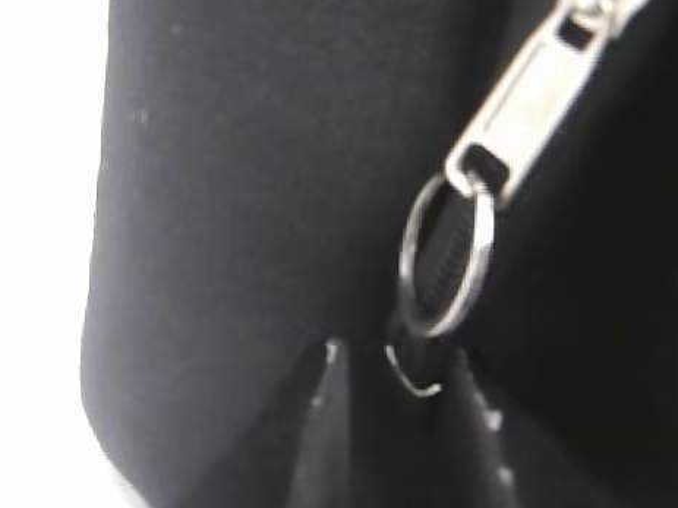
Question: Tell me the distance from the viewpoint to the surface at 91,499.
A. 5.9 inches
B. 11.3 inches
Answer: A. 5.9 inches

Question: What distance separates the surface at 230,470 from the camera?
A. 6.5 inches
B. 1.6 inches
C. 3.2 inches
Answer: C. 3.2 inches

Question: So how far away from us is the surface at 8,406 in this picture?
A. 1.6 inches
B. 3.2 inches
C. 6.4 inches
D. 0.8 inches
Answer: C. 6.4 inches

